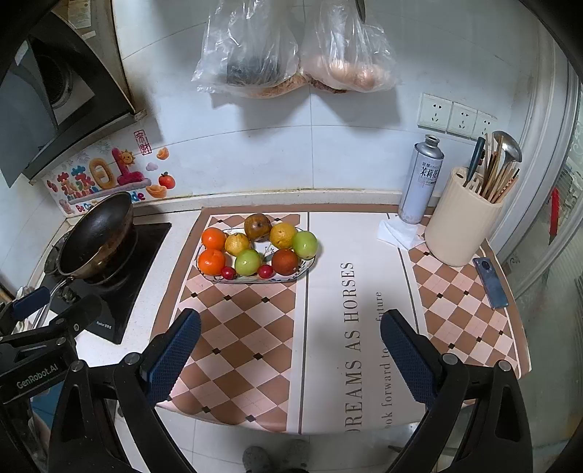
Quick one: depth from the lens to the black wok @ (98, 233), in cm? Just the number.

52.5

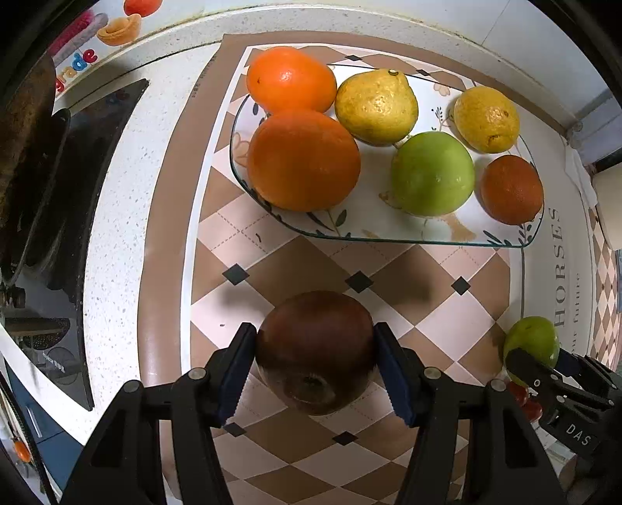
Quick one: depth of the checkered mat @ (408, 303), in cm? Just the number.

15.2

